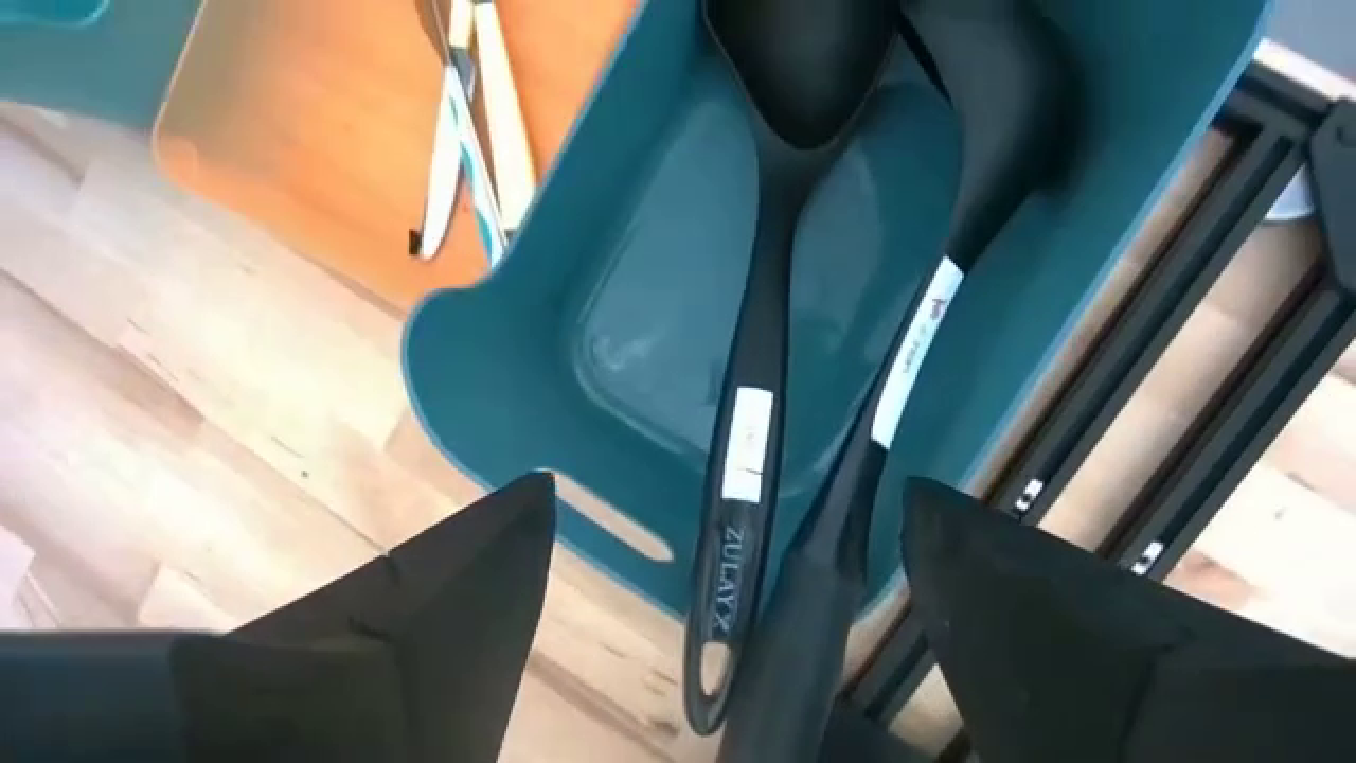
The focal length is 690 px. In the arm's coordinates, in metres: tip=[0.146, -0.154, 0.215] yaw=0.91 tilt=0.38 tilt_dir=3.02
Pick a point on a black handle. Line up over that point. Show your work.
Black handle: pixel (742, 463)
Where the gripper would land: (778, 430)
Offset right in the picture ~ -0.011 m
Offset up in the picture ~ -0.010 m
Picture right, in the arm's axes = (cos(yaw), sin(yaw)) = (cos(0.91), sin(0.91)) = (0.614, 0.790)
Picture up, in the arm's axes = (-sin(yaw), cos(yaw)) = (-0.790, 0.614)
Move = offset right * picture right + offset up * picture up = -0.011 * (0.614, 0.790) + (-0.010) * (-0.790, 0.614) = (0.001, -0.015) m
Target = tip + move = (0.146, -0.154) + (0.001, -0.015) = (0.147, -0.169) m
Length of the move = sqrt(0.001**2 + (-0.015)**2) = 0.015 m
Lined up to begin with (within 0.02 m)? 0.015 < 0.02, so yes
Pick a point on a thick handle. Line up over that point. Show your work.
Thick handle: pixel (793, 666)
Where the gripper would land: (778, 430)
Offset right in the picture ~ 0.006 m
Offset up in the picture ~ -0.064 m
Picture right, in the arm's axes = (cos(yaw), sin(yaw)) = (cos(0.91), sin(0.91)) = (0.614, 0.790)
Picture up, in the arm's axes = (-sin(yaw), cos(yaw)) = (-0.790, 0.614)
Move = offset right * picture right + offset up * picture up = 0.006 * (0.614, 0.790) + (-0.064) * (-0.790, 0.614) = (0.054, -0.035) m
Target = tip + move = (0.146, -0.154) + (0.054, -0.035) = (0.200, -0.189) m
Length of the move = sqrt(0.054**2 + (-0.035)**2) = 0.064 m
Lined up to begin with (within 0.02 m)? 0.064 >= 0.02, so no
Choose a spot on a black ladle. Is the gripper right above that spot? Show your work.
Black ladle: pixel (801, 45)
Where the gripper would land: (778, 430)
Offset right in the picture ~ 0.005 m
Offset up in the picture ~ 0.158 m
Picture right, in the arm's axes = (cos(yaw), sin(yaw)) = (cos(0.91), sin(0.91)) = (0.614, 0.790)
Picture up, in the arm's axes = (-sin(yaw), cos(yaw)) = (-0.790, 0.614)
Move = offset right * picture right + offset up * picture up = 0.005 * (0.614, 0.790) + 0.158 * (-0.790, 0.614) = (-0.122, 0.101) m
Target = tip + move = (0.146, -0.154) + (-0.122, 0.101) = (0.024, -0.053) m
Length of the move = sqrt((-0.122)**2 + 0.101**2) = 0.158 m
Lined up (within 0.02 m)? 0.158 >= 0.02, so no
